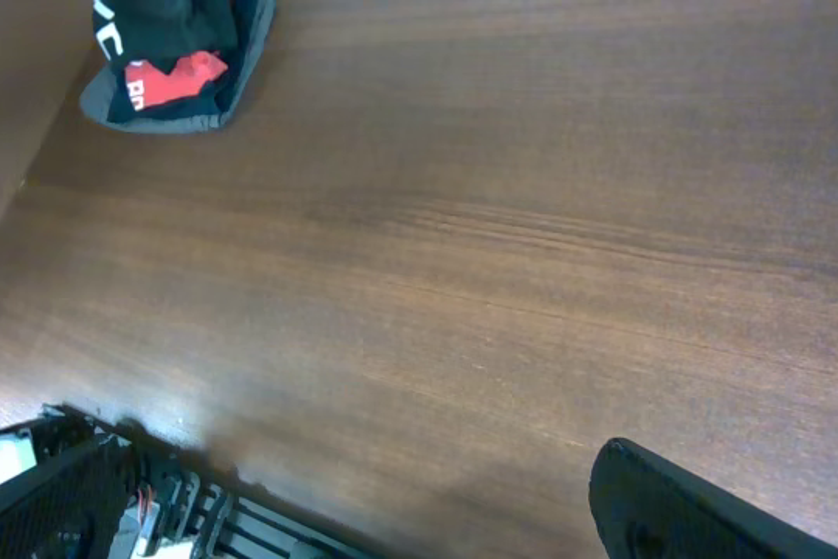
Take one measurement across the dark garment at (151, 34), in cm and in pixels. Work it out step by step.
Physical span ~ 21.1 cm
Edge pixels: (96, 34), (236, 34)
Span in the image = 236 - 96 = 140 px
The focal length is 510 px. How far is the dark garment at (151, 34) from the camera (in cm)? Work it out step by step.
Distance = focal length * physical span / span in the image = 510 * 21.1 / 140 = 76.9 cm
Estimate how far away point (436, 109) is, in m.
0.617
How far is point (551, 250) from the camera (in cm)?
49.7
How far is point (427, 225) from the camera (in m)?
0.563
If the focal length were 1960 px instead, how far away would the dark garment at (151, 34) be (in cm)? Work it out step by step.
Distance = focal length * physical span / span in the image = 1960 * 21.1 / 140 = 295.4 cm
